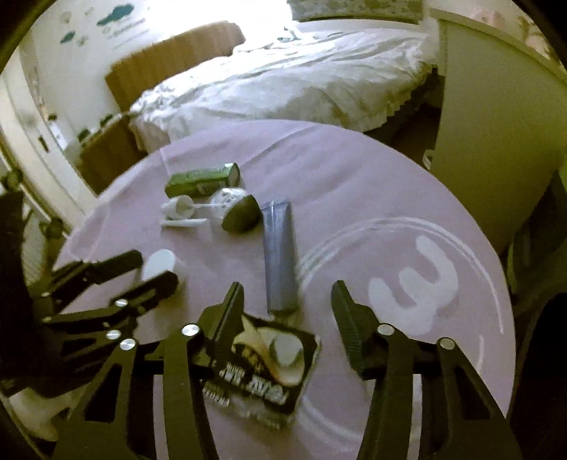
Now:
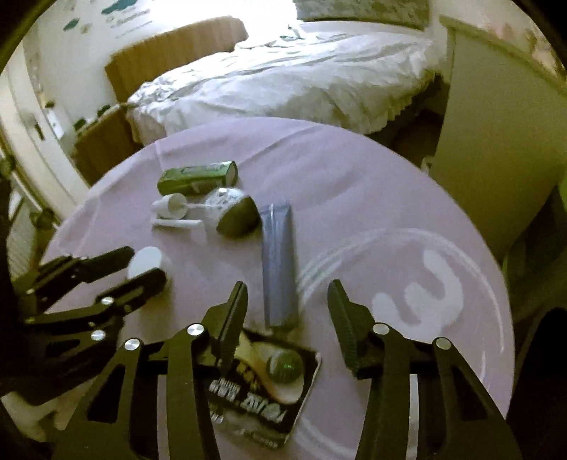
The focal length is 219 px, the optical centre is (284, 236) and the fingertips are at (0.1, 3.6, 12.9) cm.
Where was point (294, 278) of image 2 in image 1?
[293, 268]
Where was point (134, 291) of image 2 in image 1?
[147, 293]
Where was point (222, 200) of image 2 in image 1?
[226, 199]
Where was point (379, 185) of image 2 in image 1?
[376, 180]
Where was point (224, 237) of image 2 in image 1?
[229, 233]
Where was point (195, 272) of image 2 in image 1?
[203, 268]
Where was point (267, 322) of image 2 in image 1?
[269, 308]
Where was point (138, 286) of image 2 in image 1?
[150, 288]
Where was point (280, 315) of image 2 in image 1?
[281, 302]
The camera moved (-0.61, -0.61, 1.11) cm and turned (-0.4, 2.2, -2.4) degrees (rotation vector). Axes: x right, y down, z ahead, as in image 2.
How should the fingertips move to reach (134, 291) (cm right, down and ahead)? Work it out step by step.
Same point in image 1: (147, 293)
Lens distortion: too large to triangulate
Depth ≈ 11.1 cm
Right of the camera ≈ -9.5 cm
Down from the camera ≈ 3.4 cm
From the fingertips = (right, down, depth) - fingertips = (-9.5, 3.4, 11.1) - (0.1, 3.6, 12.9) = (-9.6, -0.2, -1.8) cm
Would the fingertips close on that exact spot? no
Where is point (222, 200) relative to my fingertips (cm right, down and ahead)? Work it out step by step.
Same point in image 1: (226, 199)
Lens distortion: small
Without the rotation = (226, 199) rotated by (0.4, -2.2, 2.4) degrees = (218, 194)
Disparity in y = 194 - 200 = -6 px, too small to triangulate
Depth ≈ 16.3 cm
Right of the camera ≈ -4.8 cm
Down from the camera ≈ -2.8 cm
From the fingertips = (right, down, depth) - fingertips = (-4.8, -2.8, 16.3) - (0.1, 3.6, 12.9) = (-4.9, -6.4, 3.4) cm
Would the fingertips close on that exact spot? no
